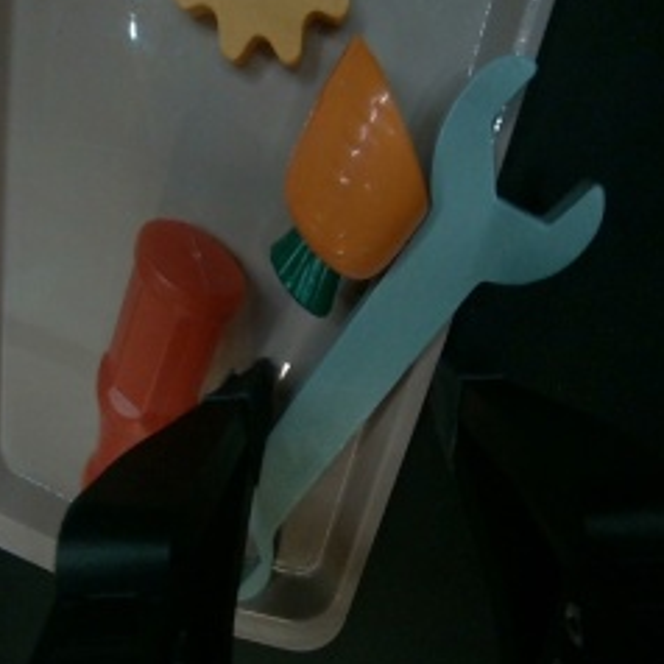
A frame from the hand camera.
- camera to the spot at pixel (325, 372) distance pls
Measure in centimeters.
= 13.3
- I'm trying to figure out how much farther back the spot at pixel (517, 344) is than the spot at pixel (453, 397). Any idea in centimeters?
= 2.5
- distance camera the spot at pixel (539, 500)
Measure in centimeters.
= 8.3
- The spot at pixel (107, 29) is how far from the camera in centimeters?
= 12.1
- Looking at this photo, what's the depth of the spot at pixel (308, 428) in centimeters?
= 13.8
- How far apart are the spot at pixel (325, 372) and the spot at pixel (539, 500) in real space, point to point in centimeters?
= 6.7
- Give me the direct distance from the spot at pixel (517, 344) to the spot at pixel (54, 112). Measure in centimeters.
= 15.5
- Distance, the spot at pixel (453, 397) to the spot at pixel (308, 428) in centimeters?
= 4.5
